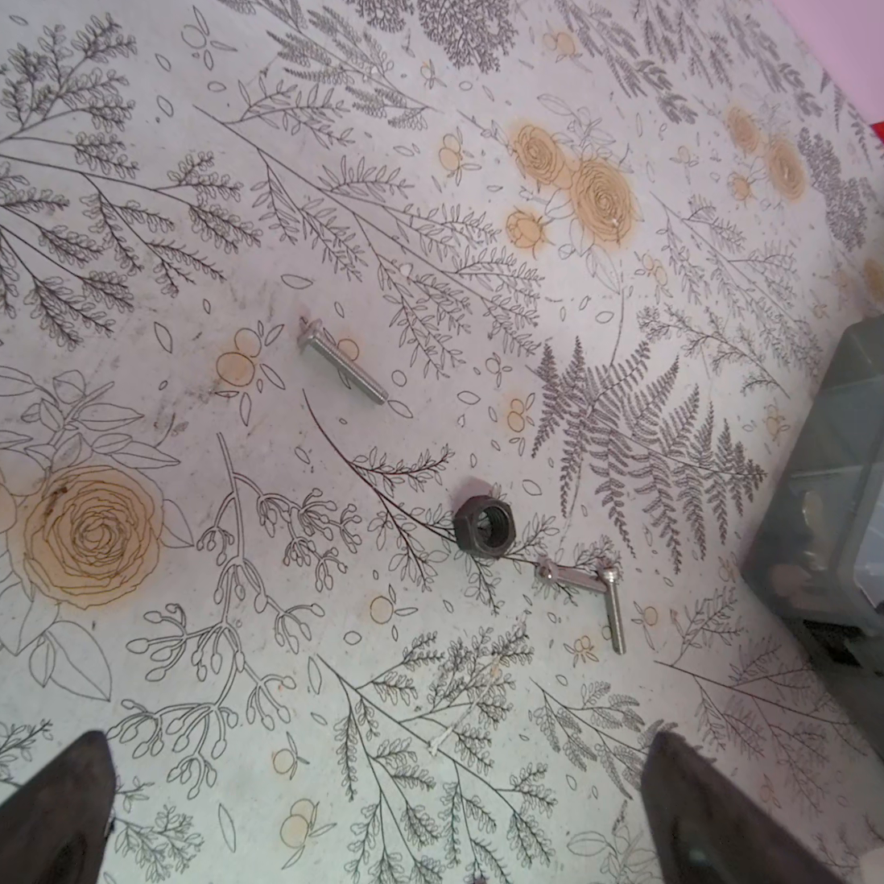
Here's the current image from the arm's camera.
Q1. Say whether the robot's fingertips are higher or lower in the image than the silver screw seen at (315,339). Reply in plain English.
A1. In the image, the robot's fingertips appear lower than the silver screw seen at (315,339).

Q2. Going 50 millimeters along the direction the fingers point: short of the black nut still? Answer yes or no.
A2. Yes.

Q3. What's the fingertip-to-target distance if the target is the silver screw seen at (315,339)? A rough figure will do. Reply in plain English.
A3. Distance is 132 millimeters.

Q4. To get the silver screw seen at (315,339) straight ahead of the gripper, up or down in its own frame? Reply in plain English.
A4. The gripper should go up.

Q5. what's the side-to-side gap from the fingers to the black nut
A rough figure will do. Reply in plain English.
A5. Estimate: 37 millimeters right.

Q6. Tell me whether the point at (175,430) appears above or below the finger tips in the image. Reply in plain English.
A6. In the image, the point at (175,430) is above the finger tips.

